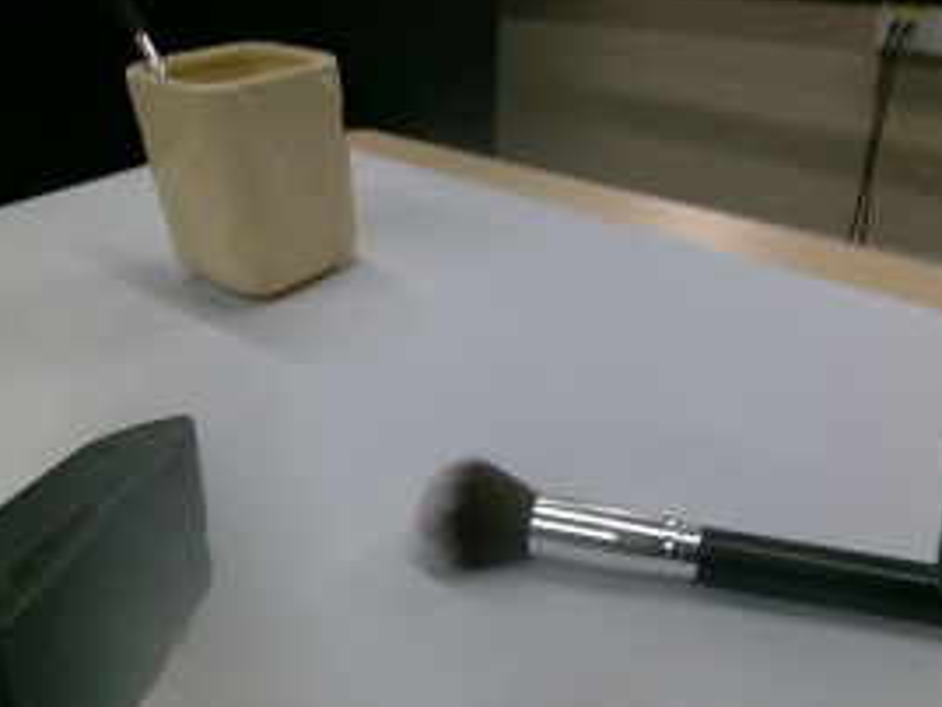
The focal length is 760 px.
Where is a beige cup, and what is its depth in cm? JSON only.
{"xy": [239, 110], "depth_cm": 33.9}
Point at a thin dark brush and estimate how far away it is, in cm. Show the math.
Position in the image: (474, 502)
Edge pixels: (421, 514), (530, 514)
Span in pixels = 530 - 421 = 109 px
True span ≈ 3.3 cm
Depth = focal length * true span / span in pixels = 760 * 3.3 / 109 = 23.0 cm
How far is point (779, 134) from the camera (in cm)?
140.3
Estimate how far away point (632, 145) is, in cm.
158.4
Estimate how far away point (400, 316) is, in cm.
37.6
